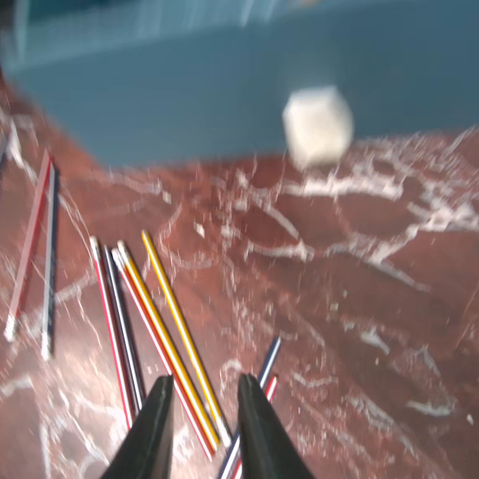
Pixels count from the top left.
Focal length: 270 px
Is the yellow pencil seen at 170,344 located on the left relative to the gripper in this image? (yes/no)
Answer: yes
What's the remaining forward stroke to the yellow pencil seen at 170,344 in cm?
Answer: 11.6 cm
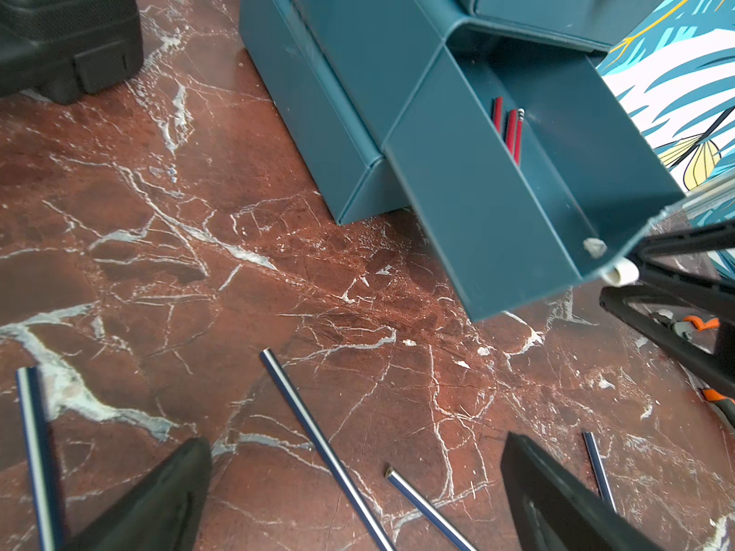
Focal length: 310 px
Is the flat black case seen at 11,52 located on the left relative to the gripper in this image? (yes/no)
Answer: yes
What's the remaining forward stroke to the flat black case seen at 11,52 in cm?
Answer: 12.5 cm
